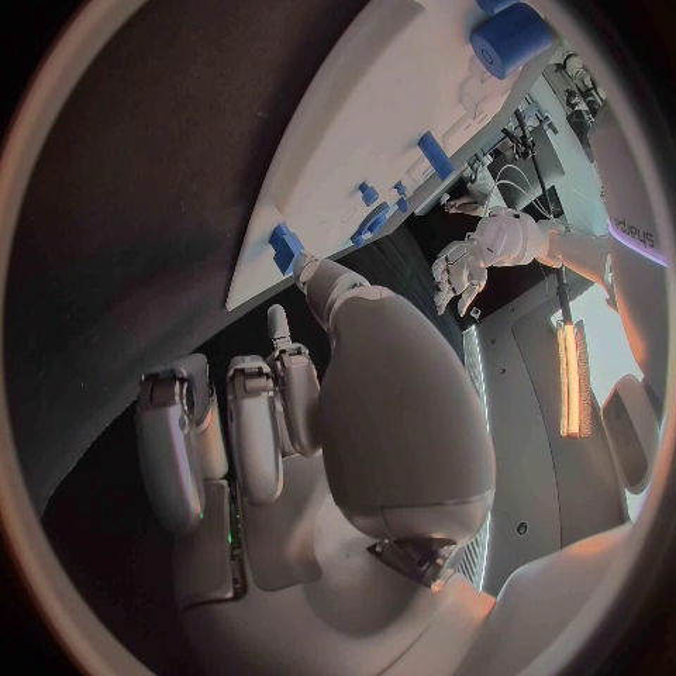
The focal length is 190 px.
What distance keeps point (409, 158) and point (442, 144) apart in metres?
0.095

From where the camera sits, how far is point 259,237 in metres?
0.121

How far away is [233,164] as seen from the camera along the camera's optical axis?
67 mm

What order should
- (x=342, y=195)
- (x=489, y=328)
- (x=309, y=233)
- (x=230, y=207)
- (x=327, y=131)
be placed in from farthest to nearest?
(x=489, y=328) > (x=309, y=233) > (x=342, y=195) > (x=230, y=207) > (x=327, y=131)

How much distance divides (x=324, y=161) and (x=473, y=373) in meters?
2.712

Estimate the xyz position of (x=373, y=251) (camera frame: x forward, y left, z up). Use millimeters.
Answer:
(1413, -322, 542)

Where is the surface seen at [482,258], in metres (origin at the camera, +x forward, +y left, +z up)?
(0.305, -0.305, 0.130)

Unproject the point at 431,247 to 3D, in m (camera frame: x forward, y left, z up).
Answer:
(2.354, -1.391, 1.022)

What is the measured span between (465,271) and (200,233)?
0.425m

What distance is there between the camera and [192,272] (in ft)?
0.332

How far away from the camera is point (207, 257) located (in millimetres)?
103

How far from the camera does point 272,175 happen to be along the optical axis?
83mm

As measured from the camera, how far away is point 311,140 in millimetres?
68

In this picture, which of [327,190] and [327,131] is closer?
[327,131]

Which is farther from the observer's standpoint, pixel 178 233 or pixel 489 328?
pixel 489 328

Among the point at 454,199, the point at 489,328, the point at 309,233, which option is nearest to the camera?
the point at 309,233

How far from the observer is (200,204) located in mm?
71

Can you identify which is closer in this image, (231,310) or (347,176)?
(347,176)

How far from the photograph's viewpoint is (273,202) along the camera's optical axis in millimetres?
93

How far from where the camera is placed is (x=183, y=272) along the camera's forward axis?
0.094m

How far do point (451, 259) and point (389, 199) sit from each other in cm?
17.3

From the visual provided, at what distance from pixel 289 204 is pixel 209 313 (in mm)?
124

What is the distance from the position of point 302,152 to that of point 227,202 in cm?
4.5
